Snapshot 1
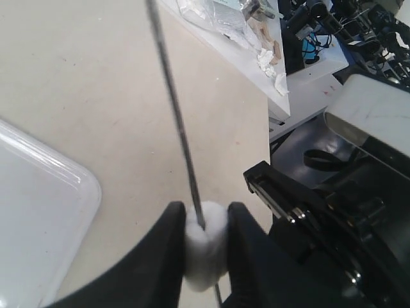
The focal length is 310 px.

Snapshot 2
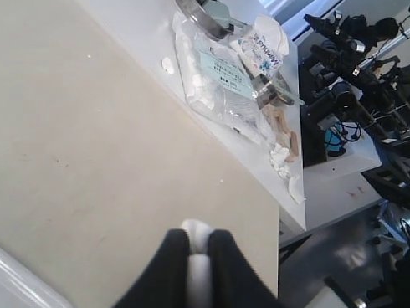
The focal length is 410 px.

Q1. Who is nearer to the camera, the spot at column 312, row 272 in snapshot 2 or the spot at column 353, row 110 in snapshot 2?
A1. The spot at column 353, row 110 in snapshot 2

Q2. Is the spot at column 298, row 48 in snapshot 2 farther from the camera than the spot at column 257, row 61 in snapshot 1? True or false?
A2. True

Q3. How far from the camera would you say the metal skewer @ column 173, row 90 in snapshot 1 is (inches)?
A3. 20.8 in

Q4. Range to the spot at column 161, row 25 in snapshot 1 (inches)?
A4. 24.1 in

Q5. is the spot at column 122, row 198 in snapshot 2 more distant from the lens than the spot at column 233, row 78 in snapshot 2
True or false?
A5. False

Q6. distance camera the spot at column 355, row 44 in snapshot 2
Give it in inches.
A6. 50.4 in

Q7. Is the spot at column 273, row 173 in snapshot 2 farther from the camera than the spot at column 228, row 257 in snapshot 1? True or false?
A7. True

